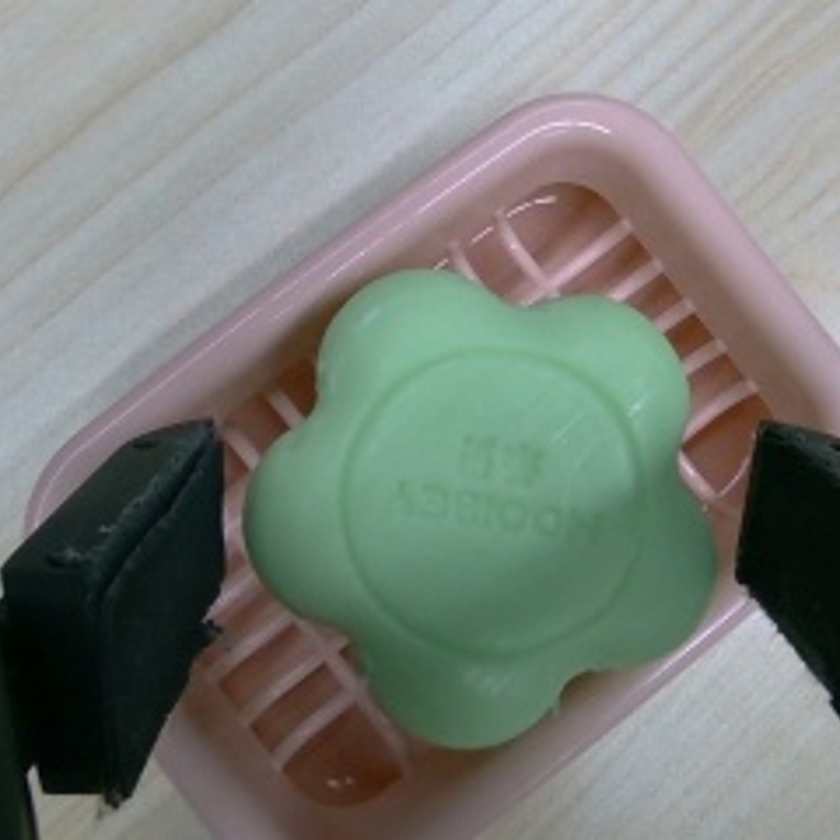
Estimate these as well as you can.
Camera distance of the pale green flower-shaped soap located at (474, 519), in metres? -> Roughly 0.097 metres.
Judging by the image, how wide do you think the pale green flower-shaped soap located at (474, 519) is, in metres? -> That'd be about 0.061 metres.
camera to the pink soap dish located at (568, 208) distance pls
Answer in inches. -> The depth is 5.4 inches.
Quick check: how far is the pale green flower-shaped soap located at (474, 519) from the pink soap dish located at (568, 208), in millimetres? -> I'd say 68 millimetres.
